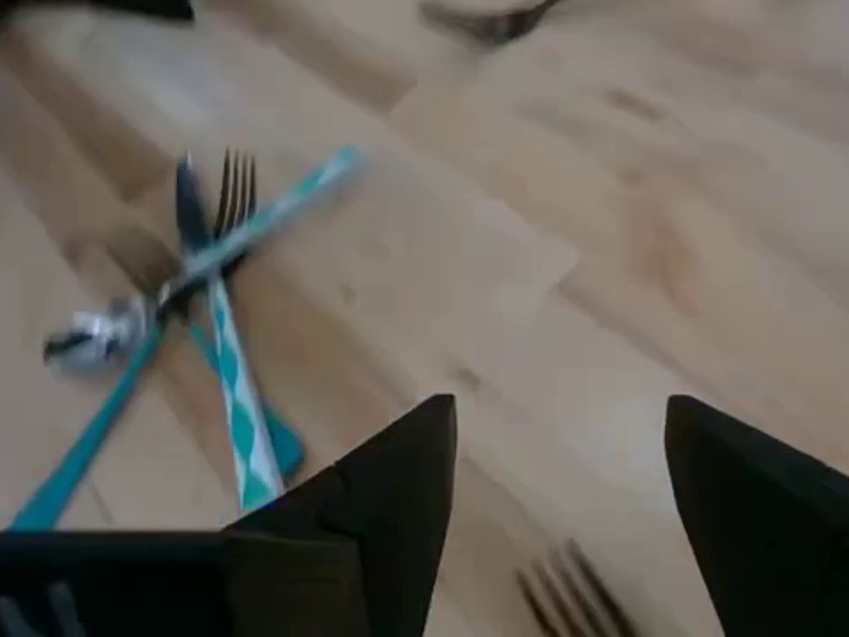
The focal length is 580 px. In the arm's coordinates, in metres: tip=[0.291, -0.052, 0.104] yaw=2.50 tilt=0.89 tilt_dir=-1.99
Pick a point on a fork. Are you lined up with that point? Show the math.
Fork: at (586, 613)
Where the gripper would land if lowered vertically: (621, 516)
Error right in the picture ≈ -0.014 m
Error up in the picture ≈ -0.030 m
Picture right, in the arm's axes = (cos(yaw), sin(yaw)) = (cos(2.50), sin(2.50)) = (-0.801, 0.598)
Picture up, in the arm's axes = (-sin(yaw), cos(yaw)) = (-0.598, -0.801)
Move = error right × picture right + error up × picture up = -0.014 × (-0.801, 0.598) + (-0.030) × (-0.598, -0.801) = (0.029, 0.016) m
Target = tip + move = (0.291, -0.052) + (0.029, 0.016) = (0.320, -0.036) m
Length of the move = √(0.029² + 0.016²) = 0.033 m
Lined up (within 0.02 m)? 0.033 ≥ 0.02, so no
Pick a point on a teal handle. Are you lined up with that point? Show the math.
Teal handle: at (61, 483)
Where the gripper would land if lowered vertically: (621, 516)
Error right in the picture ≈ -0.249 m
Error up in the picture ≈ 0.020 m
Picture right, in the arm's axes = (cos(yaw), sin(yaw)) = (cos(2.50), sin(2.50)) = (-0.801, 0.598)
Picture up, in the arm's axes = (-sin(yaw), cos(yaw)) = (-0.598, -0.801)
Move = error right × picture right + error up × picture up = -0.249 × (-0.801, 0.598) + 0.020 × (-0.598, -0.801) = (0.187, -0.165) m
Target = tip + move = (0.291, -0.052) + (0.187, -0.165) = (0.478, -0.217) m
Length of the move = √(0.187² + (-0.165)²) = 0.249 m
Lined up (within 0.02 m)? 0.249 ≥ 0.02, so no
